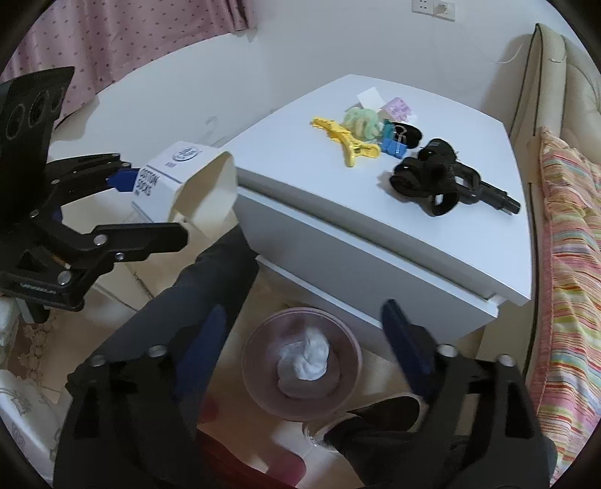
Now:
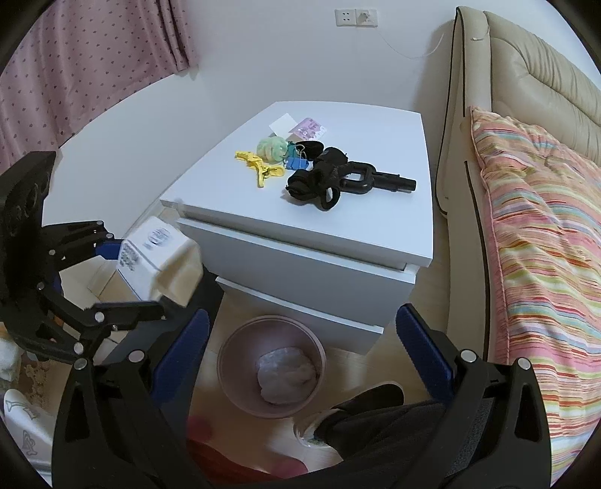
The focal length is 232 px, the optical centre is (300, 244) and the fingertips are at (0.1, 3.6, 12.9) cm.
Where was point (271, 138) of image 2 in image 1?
[363, 110]
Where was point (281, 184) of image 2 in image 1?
[376, 168]
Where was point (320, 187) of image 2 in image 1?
[439, 187]
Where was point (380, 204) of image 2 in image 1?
[482, 220]
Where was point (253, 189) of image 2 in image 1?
[339, 168]
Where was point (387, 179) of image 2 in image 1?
[494, 194]
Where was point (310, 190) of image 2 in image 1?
[421, 187]
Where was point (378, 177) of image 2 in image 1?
[485, 189]
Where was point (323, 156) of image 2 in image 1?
[435, 148]
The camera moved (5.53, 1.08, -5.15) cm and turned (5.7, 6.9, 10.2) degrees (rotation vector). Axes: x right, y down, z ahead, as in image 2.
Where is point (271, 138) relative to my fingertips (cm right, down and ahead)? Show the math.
In image 1: (363, 110)
Lens distortion: too large to triangulate
Depth by eye ≈ 27.9 cm
Right of the camera ≈ -3.8 cm
Down from the camera ≈ -13.8 cm
Offset = (right, down, depth) - fingertips = (-3.8, -13.8, 27.9) - (0.1, 3.6, 12.9) = (-3.9, -17.4, 15.0) cm
Would closing now pinch that exact spot? no
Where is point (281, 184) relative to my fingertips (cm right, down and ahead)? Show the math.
In image 1: (376, 168)
Lens distortion: too large to triangulate
Depth by eye ≈ 26.3 cm
Right of the camera ≈ -2.3 cm
Down from the camera ≈ -7.0 cm
Offset = (right, down, depth) - fingertips = (-2.3, -7.0, 26.3) - (0.1, 3.6, 12.9) = (-2.4, -10.6, 13.4) cm
Would closing now pinch that exact spot? no
